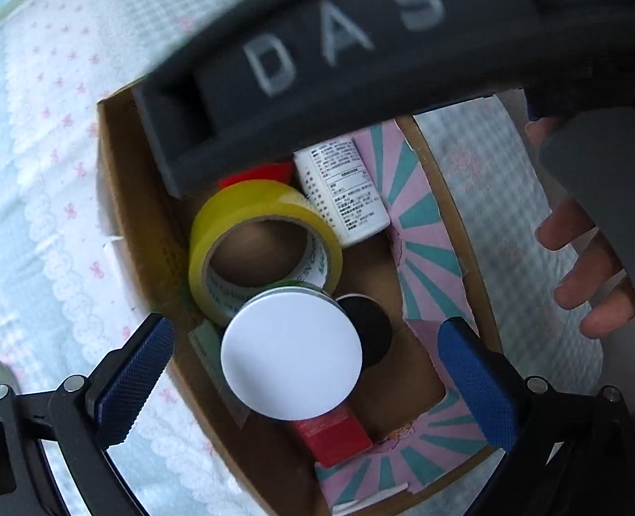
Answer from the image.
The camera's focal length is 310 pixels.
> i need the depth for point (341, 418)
0.202 m
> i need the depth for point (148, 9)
0.228 m
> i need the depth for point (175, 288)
0.166 m
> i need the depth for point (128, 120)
0.159 m
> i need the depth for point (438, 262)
0.187 m
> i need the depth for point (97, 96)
0.218 m
